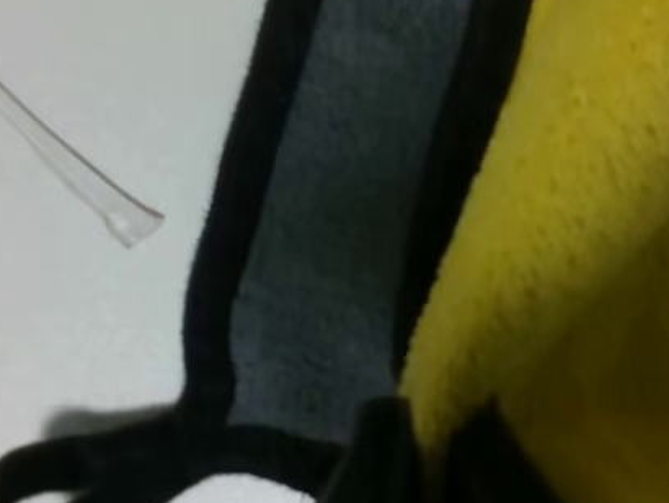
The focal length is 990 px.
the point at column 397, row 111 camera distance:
167 millimetres
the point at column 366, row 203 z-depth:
170 millimetres
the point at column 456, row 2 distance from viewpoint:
162 millimetres
